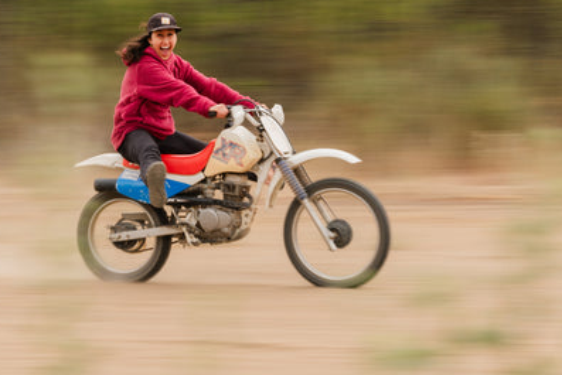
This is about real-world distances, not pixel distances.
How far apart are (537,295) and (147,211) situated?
7530 millimetres

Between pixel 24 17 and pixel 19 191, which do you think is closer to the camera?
pixel 19 191

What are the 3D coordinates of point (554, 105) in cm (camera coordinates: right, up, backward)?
(298, 90, -2403)

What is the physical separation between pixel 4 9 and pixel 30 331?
18978mm

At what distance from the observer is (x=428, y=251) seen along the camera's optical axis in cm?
1595

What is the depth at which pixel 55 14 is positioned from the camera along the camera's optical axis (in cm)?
2544

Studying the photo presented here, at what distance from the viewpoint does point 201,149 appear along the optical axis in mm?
14494

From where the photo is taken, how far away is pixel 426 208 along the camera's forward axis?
62.9ft

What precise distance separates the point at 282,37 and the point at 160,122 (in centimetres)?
1067

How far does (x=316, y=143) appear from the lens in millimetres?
23560

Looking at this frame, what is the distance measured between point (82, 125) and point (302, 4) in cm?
1710

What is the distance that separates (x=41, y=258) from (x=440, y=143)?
16001 mm

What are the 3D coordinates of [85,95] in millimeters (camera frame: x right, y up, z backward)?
(-618, 291, -6967)

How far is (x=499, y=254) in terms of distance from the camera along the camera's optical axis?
747cm

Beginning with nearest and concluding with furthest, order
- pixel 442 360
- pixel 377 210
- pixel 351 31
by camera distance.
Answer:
pixel 442 360 < pixel 377 210 < pixel 351 31

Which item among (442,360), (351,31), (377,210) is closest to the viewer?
(442,360)

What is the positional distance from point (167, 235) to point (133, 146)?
76 centimetres

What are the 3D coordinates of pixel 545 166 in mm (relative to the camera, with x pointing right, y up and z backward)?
(903, 72, -7504)

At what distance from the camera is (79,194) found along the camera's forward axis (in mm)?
7413

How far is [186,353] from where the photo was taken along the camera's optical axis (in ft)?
36.1

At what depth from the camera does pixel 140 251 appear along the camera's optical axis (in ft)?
48.1

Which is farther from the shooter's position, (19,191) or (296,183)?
(296,183)
